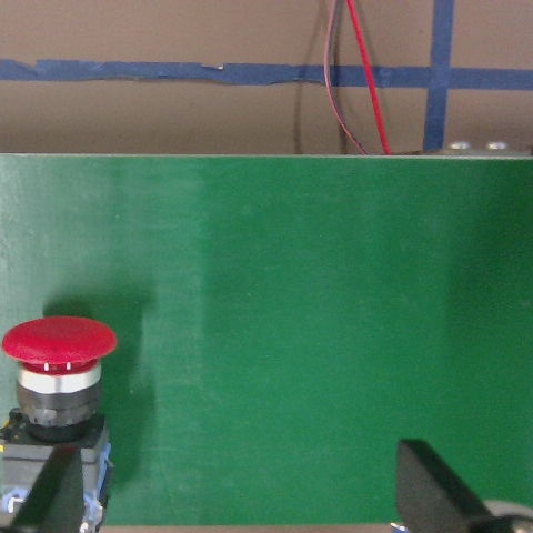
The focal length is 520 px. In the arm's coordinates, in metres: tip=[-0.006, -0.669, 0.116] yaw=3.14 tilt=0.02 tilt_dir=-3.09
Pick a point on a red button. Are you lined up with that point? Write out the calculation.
Red button: pixel (53, 344)
Where the gripper would land: (225, 398)
Error right in the image ≈ -0.060 m
Error up in the image ≈ 0.031 m
Image right, in the arm's axes = (cos(yaw), sin(yaw)) = (cos(3.14), sin(3.14)) = (-1.000, 0.002)
Image up, in the arm's axes = (-sin(yaw), cos(yaw)) = (-0.002, -1.000)
Move = error right * image right + error up * image up = -0.060 * (-1.000, 0.002) + 0.031 * (-0.002, -1.000) = (0.060, -0.031) m
Target = tip + move = (-0.006, -0.669) + (0.060, -0.031) = (0.054, -0.700) m
Distance to move = sqrt(0.060^2 + (-0.031)^2) = 0.068 m
Lined up (within 0.02 m)? 0.068 >= 0.02, so no
